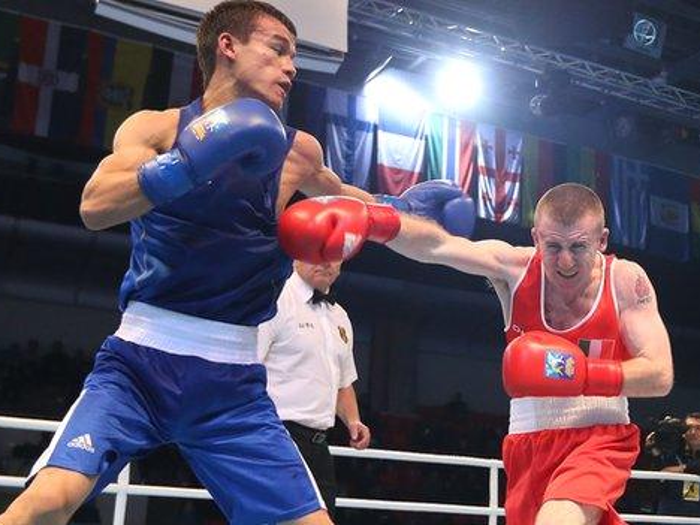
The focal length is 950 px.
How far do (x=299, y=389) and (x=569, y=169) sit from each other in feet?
21.5

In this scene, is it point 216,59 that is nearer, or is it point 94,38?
point 216,59

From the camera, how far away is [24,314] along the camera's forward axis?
9.48 m

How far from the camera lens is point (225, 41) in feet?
6.82

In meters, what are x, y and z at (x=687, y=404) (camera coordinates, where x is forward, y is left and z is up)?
(12.69, -4.56, -1.92)

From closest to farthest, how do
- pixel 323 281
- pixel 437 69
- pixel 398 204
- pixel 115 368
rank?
pixel 115 368 < pixel 398 204 < pixel 323 281 < pixel 437 69

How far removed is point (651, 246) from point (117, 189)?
27.5 ft

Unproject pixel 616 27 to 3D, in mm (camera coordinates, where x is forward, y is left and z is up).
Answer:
(7403, -2103, 1850)

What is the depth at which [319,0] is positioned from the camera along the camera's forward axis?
3.89 metres

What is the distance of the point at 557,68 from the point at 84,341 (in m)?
5.36

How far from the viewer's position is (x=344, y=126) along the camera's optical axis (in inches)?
325

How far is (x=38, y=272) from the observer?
9.51 m

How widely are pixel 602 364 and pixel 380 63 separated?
6.35m

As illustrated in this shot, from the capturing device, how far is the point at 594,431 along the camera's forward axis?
7.93ft

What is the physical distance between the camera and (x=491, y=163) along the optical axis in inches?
342

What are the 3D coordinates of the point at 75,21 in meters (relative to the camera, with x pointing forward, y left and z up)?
(8.26, 2.38, 2.09)

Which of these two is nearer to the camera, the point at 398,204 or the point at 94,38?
the point at 398,204

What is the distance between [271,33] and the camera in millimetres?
2064

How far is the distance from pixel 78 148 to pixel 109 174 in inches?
282

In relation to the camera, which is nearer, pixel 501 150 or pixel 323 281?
pixel 323 281

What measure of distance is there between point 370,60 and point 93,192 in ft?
21.9

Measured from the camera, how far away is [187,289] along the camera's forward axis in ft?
6.31

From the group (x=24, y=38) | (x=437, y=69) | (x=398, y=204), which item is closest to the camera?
(x=398, y=204)
